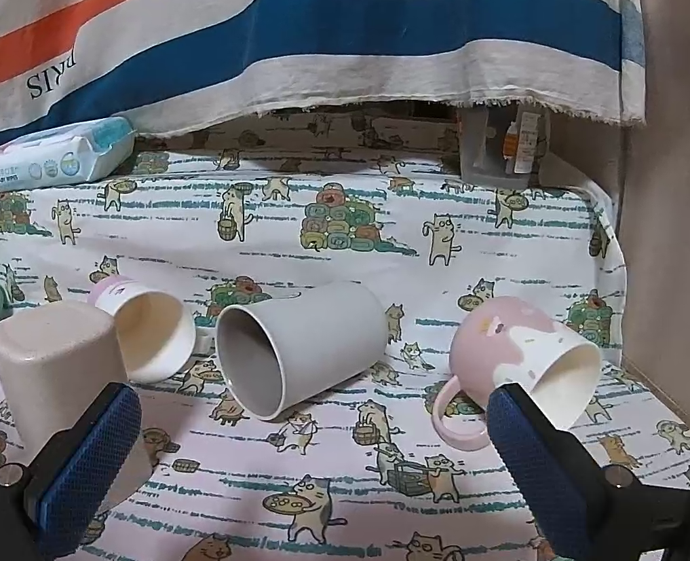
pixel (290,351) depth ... 26 cm.
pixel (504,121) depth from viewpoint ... 35 cm.
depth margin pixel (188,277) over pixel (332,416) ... 12 cm.
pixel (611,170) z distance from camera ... 39 cm.
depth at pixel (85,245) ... 39 cm.
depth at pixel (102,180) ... 40 cm.
